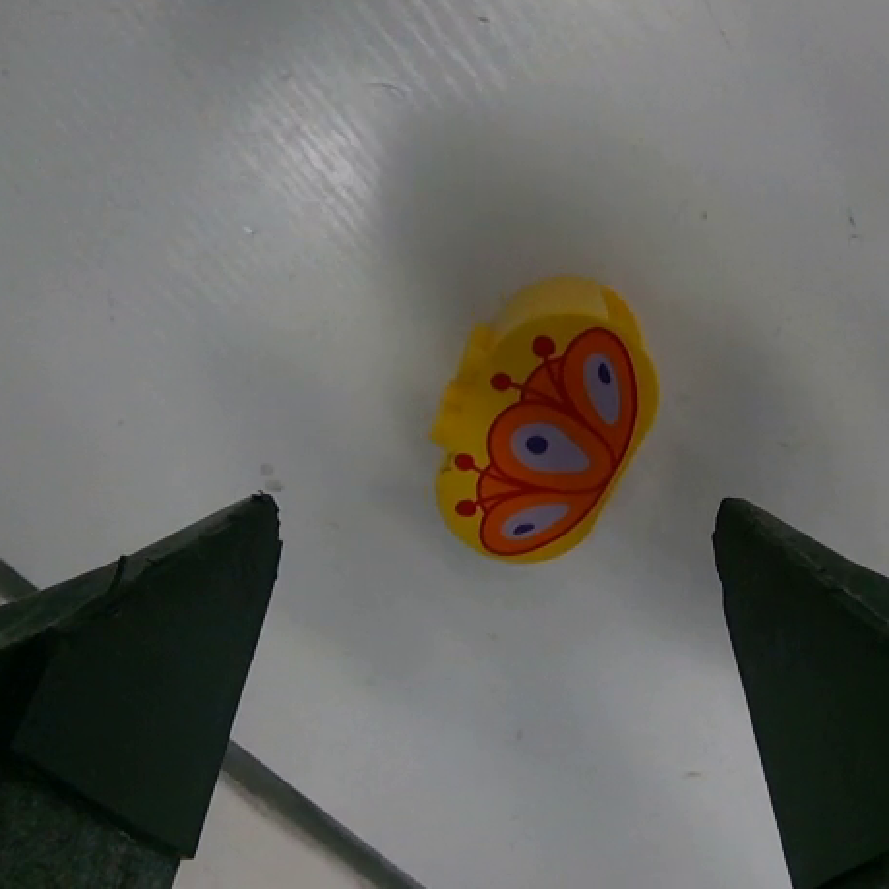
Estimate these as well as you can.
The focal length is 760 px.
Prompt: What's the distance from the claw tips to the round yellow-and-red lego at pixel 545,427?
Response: 1.0 in away.

